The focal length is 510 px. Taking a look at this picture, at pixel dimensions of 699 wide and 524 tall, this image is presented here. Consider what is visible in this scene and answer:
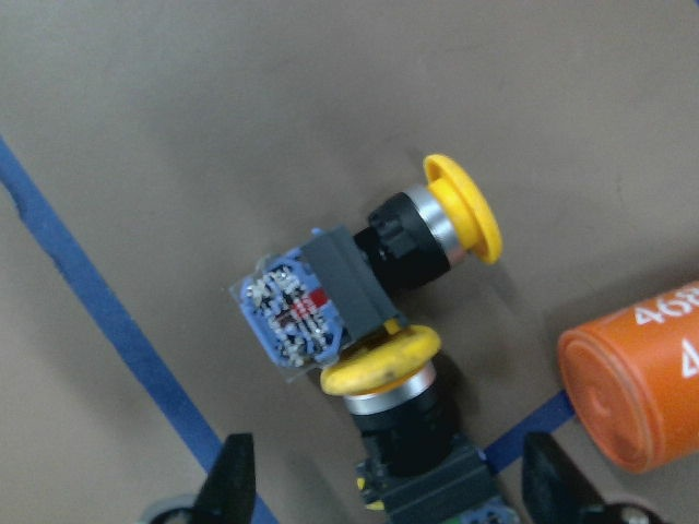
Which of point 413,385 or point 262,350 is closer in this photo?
point 413,385

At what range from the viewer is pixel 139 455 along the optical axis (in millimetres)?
167

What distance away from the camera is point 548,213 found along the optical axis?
18.0 cm

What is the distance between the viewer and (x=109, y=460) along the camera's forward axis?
16.7 cm

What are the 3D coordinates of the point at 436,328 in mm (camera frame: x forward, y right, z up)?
(176, 29, -23)

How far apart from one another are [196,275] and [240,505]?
0.074 meters

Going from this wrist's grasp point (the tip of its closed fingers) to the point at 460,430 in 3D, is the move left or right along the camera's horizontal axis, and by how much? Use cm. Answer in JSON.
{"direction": "right", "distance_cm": 2.2}

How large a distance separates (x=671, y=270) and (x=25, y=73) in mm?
233

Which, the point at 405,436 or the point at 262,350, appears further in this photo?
the point at 262,350

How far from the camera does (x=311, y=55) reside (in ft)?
0.570

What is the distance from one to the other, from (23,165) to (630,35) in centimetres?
21.6

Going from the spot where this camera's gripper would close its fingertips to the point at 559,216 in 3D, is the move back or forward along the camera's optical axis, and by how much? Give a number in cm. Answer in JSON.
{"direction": "forward", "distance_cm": 1.9}

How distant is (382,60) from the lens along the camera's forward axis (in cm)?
17.6

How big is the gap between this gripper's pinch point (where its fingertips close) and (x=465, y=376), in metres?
0.036

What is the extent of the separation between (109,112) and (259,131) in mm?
50

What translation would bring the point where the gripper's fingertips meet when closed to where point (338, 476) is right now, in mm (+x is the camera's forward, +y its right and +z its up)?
(12, -17, -15)

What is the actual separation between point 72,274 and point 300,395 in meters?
0.086

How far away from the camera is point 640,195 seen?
182 mm

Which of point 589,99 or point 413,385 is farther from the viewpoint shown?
point 589,99

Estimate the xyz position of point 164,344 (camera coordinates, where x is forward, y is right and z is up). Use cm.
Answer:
(16.9, -6.3, -2.8)

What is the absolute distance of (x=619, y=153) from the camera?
0.597 ft

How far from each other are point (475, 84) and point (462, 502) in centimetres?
13.6

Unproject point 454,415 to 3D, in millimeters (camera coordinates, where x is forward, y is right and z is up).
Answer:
(175, 35, -54)

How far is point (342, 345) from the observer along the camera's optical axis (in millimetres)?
145

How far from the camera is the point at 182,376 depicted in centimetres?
16.9
